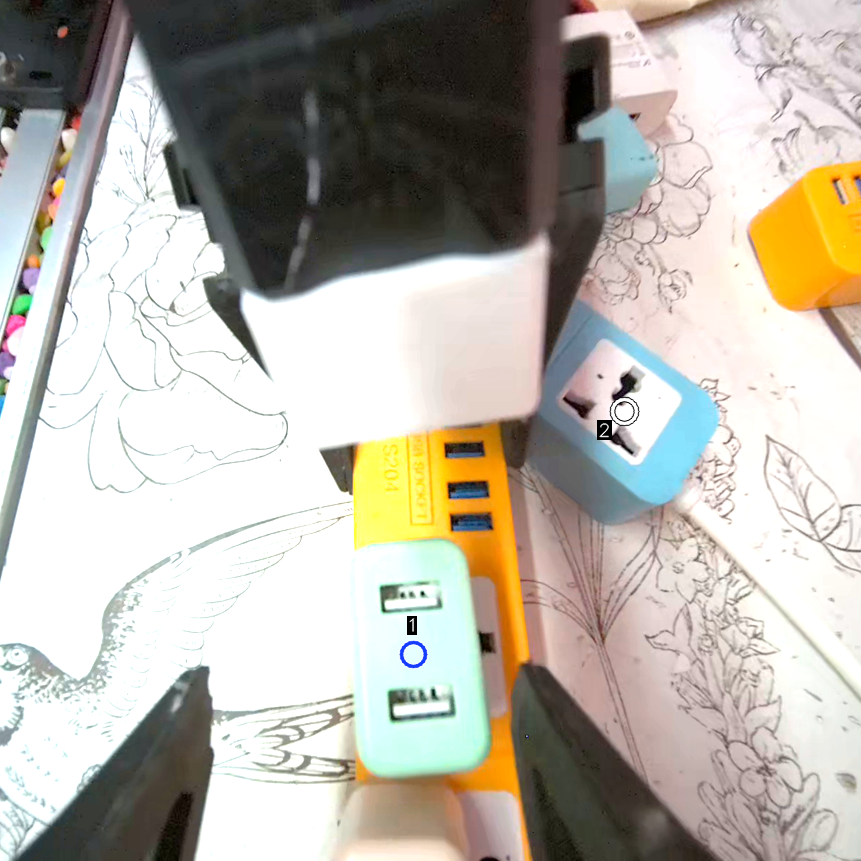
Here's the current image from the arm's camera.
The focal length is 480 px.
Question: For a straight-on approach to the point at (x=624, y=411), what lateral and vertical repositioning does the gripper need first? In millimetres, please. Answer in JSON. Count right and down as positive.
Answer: {"right_mm": 88, "down_mm": -18}

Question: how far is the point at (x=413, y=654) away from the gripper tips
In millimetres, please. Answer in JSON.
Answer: {"estimate_mm": 12}

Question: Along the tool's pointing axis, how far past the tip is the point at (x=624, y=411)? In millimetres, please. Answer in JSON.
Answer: {"estimate_mm": 88}

